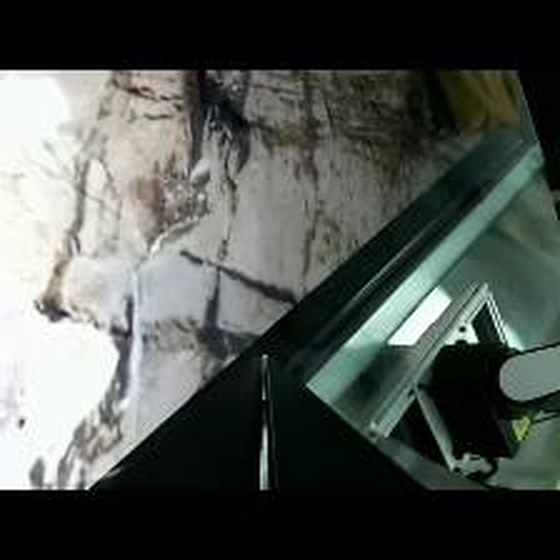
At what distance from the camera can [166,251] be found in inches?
20.49

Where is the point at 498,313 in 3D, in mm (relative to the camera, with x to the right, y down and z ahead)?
(349, 36, 882)

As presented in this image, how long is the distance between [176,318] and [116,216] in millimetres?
102

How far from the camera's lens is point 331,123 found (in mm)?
686

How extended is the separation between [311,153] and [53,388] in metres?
0.375

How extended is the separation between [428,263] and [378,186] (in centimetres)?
13.2

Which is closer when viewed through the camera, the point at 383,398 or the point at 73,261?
the point at 73,261

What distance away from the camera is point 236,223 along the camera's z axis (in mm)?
581

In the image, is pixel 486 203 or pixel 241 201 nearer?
pixel 241 201

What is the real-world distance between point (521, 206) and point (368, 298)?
433mm

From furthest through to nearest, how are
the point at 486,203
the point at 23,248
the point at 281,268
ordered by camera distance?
1. the point at 486,203
2. the point at 281,268
3. the point at 23,248

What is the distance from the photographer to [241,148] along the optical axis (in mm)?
592

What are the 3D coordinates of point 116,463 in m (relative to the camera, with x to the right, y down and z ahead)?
(-0.114, 0.138, 0.474)

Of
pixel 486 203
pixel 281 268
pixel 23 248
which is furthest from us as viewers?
pixel 486 203

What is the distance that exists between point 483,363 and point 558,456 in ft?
1.380

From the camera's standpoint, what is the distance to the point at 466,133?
35.02 inches

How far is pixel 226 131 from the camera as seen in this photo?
58.0 cm

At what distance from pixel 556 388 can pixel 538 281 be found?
428 mm

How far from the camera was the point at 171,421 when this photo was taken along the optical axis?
0.514 meters

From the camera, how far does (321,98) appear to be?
67.7 cm

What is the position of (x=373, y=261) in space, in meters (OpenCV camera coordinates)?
(0.139, -0.035, 0.743)

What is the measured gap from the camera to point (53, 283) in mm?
449

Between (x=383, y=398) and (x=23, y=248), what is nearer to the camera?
(x=23, y=248)
